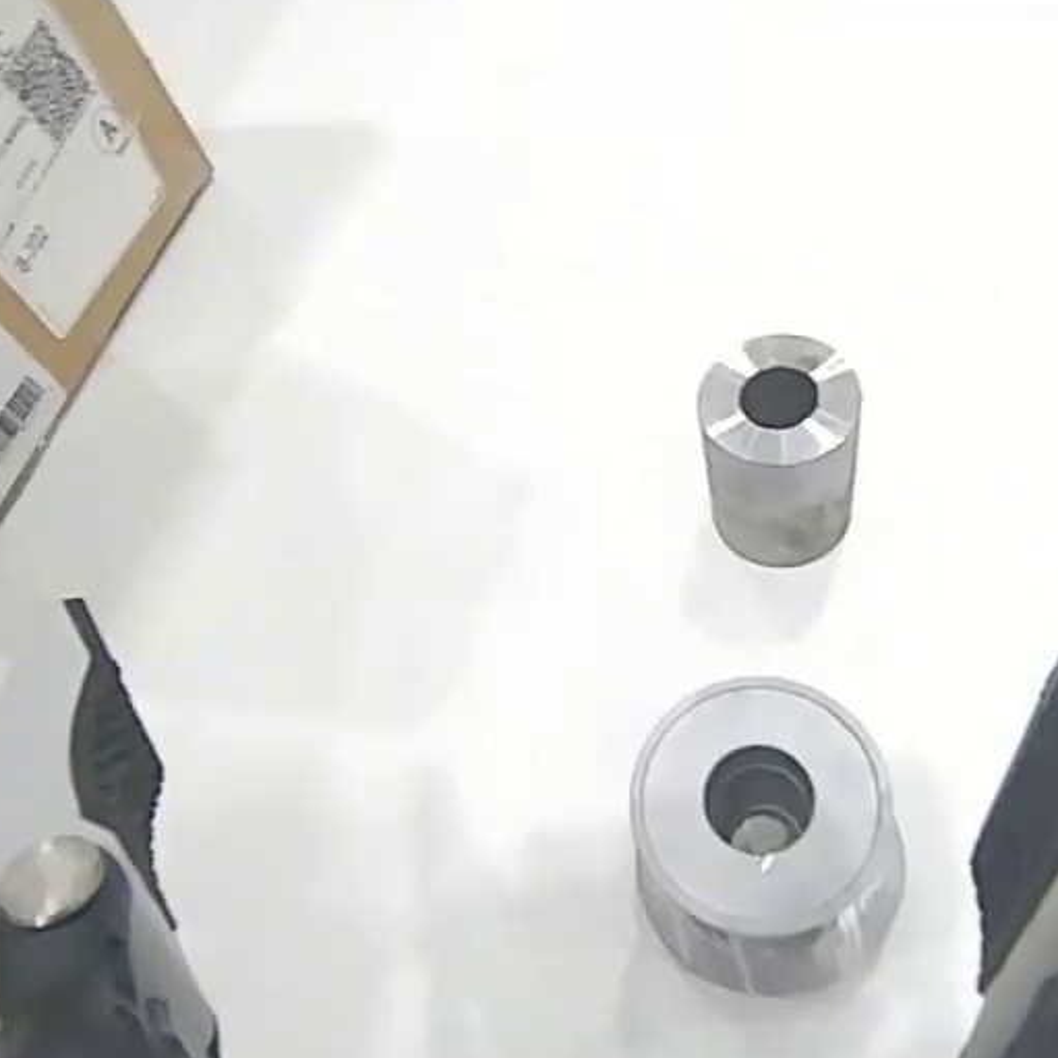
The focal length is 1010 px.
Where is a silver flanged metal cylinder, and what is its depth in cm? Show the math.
Pixel: (787, 406)
Edges: (779, 334), (779, 566)
Size in the image = 566 − 334 = 232 px
Real size ≈ 6.1 cm
Depth = focal length × real size ÷ size in the image = 1010 × 6.1 ÷ 232 = 26.6 cm
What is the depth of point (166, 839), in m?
0.27
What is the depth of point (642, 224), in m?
0.34
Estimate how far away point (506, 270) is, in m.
0.34
